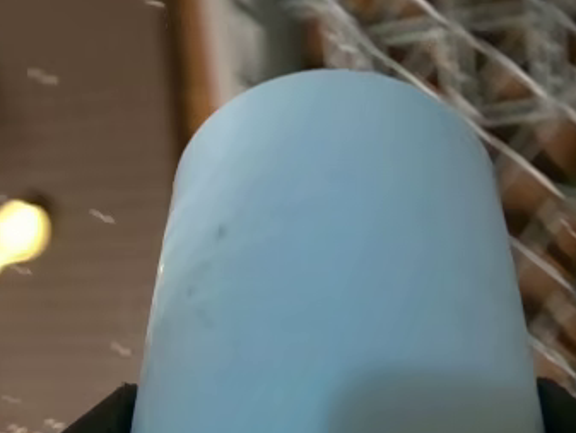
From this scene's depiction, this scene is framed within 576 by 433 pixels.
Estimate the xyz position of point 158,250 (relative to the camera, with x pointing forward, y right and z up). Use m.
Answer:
(0.396, -0.090, -0.024)

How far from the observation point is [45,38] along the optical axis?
405mm

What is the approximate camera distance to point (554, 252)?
0.314 metres

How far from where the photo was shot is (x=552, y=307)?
316 mm

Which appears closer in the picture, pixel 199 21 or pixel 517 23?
pixel 517 23

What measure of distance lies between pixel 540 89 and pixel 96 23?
0.966ft

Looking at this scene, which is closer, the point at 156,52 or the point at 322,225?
the point at 322,225

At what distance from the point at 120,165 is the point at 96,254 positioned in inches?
2.67

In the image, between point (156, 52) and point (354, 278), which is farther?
point (156, 52)

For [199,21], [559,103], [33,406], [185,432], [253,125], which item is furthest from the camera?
[33,406]

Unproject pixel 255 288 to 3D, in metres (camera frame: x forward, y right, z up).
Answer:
(0.075, -0.004, -0.010)

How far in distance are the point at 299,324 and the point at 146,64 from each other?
34.9cm

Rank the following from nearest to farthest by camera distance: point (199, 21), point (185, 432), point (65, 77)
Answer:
point (185, 432), point (199, 21), point (65, 77)

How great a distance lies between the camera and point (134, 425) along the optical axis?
84 millimetres

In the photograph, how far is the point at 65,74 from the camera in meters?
0.404

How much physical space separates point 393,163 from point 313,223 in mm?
17

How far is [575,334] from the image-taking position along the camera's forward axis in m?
0.313

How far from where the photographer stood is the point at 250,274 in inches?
3.03

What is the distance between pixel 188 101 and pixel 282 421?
338 mm

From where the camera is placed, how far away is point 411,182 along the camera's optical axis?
84mm

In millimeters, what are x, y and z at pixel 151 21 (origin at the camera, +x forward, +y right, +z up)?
(381, -91, 131)

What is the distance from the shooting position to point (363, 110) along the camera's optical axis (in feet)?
0.292

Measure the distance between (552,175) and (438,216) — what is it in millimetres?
261
